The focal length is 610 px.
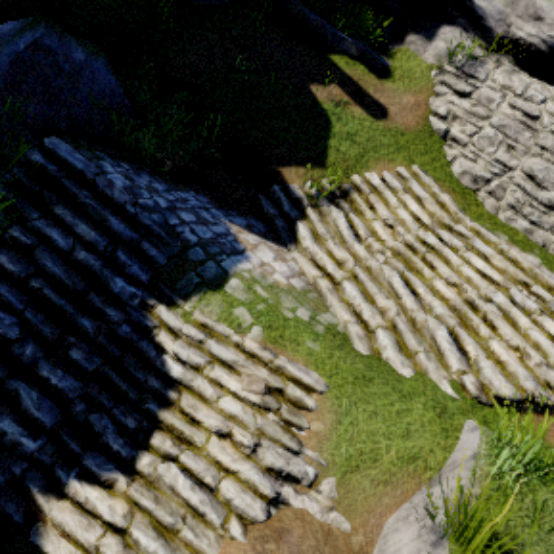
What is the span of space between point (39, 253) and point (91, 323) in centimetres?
99

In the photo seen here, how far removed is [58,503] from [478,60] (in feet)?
37.4

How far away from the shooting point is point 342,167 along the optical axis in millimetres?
11966

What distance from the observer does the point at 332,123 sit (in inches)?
480

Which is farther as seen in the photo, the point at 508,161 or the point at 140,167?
the point at 508,161

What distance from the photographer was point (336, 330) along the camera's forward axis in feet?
27.8

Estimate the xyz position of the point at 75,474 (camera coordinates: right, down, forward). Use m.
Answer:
(-1.96, 1.84, 6.13)

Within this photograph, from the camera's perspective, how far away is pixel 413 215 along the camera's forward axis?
37.6ft

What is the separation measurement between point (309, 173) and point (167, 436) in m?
6.34

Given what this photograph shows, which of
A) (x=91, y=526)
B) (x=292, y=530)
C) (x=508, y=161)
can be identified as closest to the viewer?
(x=91, y=526)

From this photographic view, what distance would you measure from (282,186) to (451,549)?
651 centimetres

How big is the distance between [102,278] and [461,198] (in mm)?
8028

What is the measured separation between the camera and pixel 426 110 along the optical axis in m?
13.0

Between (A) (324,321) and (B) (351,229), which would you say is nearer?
(A) (324,321)

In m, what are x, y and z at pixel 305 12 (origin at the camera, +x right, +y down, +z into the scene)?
(0.63, -5.69, 12.61)

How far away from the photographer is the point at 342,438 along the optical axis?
22.9 feet

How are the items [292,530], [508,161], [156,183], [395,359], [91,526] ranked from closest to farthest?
[91,526], [292,530], [395,359], [156,183], [508,161]

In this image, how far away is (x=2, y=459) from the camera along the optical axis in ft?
19.4

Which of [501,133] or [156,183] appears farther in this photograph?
[501,133]

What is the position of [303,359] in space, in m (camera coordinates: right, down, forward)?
(0.25, 0.88, 7.65)

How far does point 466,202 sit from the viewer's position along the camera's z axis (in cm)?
1270

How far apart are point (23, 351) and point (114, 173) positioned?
2.87 meters

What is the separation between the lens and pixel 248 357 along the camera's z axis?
747 cm
